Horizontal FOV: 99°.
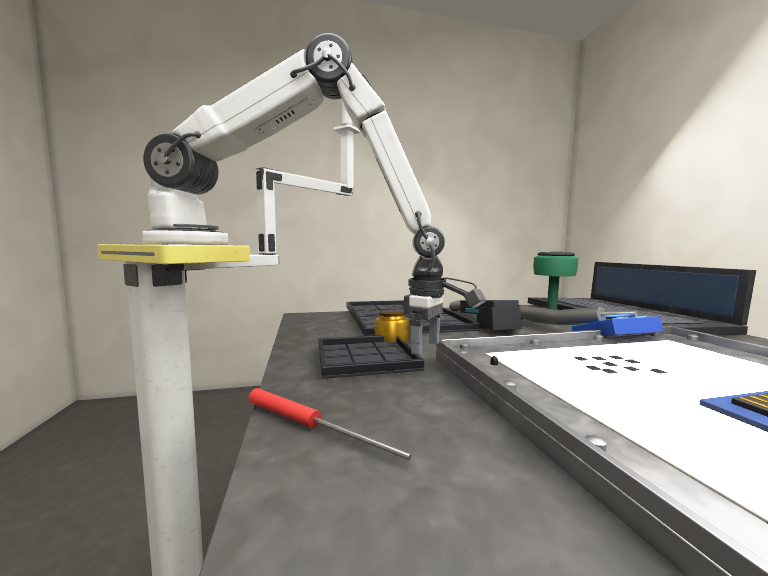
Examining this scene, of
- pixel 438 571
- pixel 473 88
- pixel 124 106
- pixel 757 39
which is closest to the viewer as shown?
pixel 438 571

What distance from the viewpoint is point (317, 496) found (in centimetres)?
35.7

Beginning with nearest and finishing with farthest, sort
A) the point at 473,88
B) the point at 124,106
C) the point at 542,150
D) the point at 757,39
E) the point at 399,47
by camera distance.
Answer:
the point at 757,39
the point at 124,106
the point at 399,47
the point at 473,88
the point at 542,150

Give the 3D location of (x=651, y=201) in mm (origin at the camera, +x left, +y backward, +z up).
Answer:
(-1750, -2162, 566)

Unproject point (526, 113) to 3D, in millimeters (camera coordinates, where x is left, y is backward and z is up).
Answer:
(-1144, -2653, 1401)

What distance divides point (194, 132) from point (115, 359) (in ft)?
7.62

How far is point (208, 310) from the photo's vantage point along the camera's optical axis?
2.29 meters

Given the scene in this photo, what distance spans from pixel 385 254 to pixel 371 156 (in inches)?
28.37

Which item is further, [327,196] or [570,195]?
[570,195]

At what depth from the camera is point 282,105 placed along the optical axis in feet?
1.80

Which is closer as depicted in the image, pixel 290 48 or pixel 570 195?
pixel 290 48

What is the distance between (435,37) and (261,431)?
2866 millimetres

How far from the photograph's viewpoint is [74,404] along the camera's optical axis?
83.27 inches

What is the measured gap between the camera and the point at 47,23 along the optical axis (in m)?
1.90

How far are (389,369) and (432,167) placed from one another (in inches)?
84.98

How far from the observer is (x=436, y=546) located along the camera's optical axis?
298mm

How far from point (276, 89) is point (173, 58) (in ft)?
7.22

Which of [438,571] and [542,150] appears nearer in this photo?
[438,571]

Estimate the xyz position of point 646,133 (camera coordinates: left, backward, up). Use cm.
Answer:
(-173.5, -218.5, 102.1)

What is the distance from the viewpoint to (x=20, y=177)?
1.77 meters

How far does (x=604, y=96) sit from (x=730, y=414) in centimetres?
283.7

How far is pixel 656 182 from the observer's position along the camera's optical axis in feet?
6.98

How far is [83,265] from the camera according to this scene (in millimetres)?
2085
